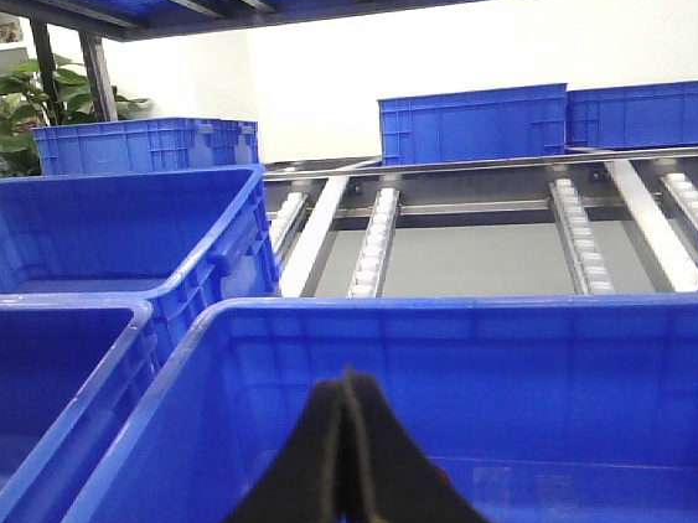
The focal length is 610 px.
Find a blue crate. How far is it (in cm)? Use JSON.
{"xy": [505, 122], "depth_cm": 134.6}
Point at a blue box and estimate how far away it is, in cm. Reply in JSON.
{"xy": [166, 143], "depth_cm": 155.2}
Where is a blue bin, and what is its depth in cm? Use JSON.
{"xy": [42, 378], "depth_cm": 56.9}
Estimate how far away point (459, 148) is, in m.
1.384
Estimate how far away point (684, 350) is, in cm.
42.9
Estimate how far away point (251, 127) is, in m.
1.888
